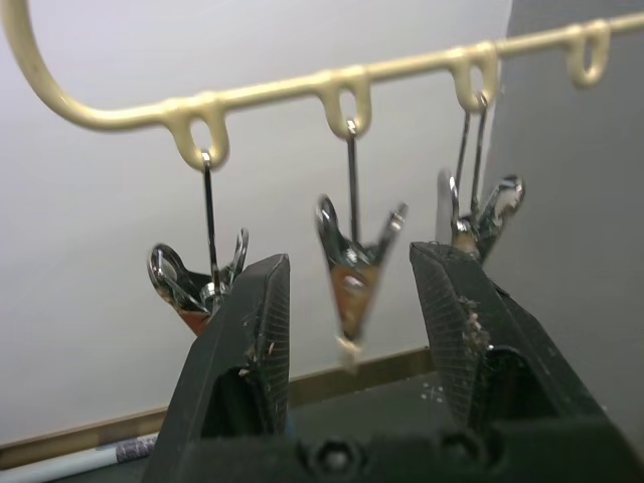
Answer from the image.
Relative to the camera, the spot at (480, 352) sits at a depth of 6.5 cm.
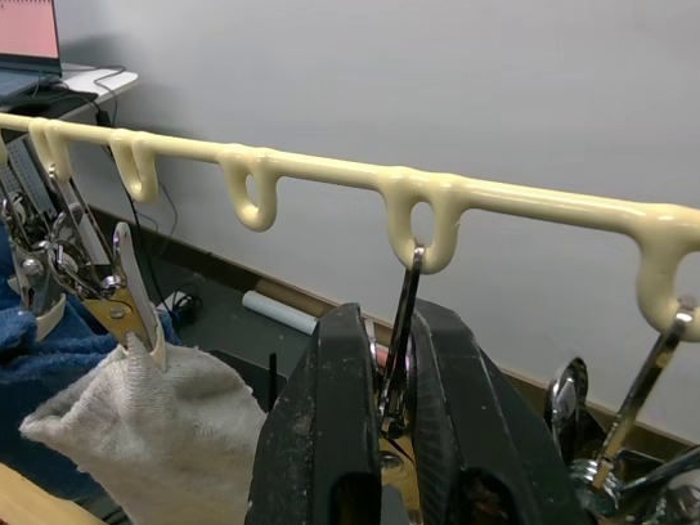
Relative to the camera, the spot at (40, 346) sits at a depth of 18.3 cm.
